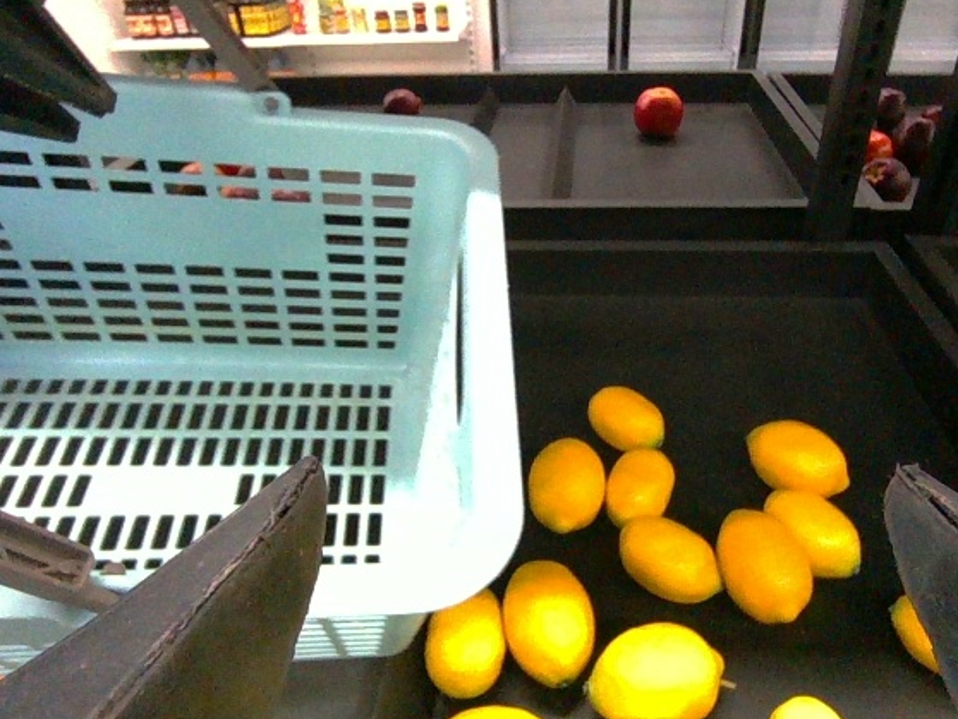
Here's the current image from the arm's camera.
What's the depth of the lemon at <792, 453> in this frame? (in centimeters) It's about 59.1 centimeters away.
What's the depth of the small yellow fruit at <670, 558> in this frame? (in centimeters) It's about 49.4 centimeters away.
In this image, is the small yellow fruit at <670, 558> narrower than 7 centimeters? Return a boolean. true
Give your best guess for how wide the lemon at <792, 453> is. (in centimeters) 8.1 centimeters
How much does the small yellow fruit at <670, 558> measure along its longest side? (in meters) Around 0.079 meters long.
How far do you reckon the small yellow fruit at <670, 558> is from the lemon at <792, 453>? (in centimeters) About 16.7 centimeters.
